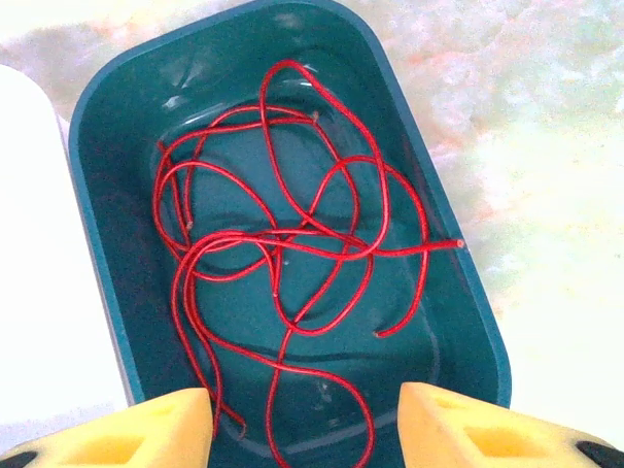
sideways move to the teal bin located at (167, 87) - 7.6 centimeters left
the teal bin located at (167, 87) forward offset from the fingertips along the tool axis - 17.6 centimeters
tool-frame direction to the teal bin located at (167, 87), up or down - up
